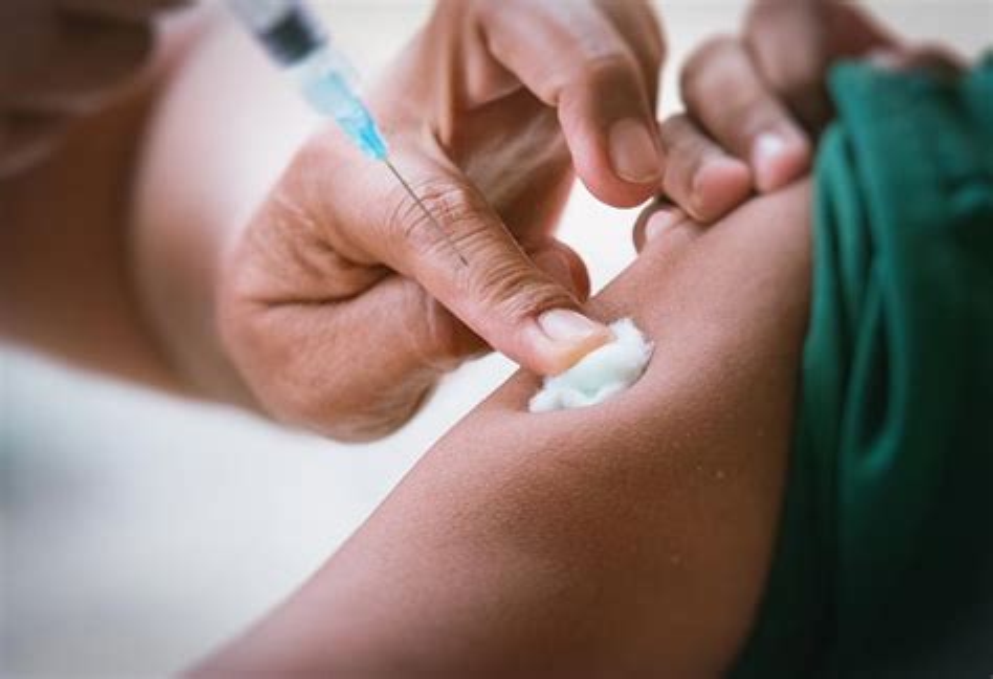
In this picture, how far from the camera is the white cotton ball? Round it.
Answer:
14 inches
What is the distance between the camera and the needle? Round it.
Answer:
13 inches
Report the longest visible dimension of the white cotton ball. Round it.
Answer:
1 inch
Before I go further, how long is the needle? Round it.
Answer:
1 inch
